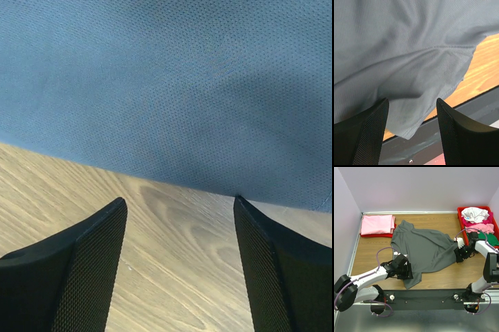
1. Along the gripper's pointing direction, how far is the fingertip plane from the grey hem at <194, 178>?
approximately 0.012 meters
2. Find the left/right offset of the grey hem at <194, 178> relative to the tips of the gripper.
0.009 meters right
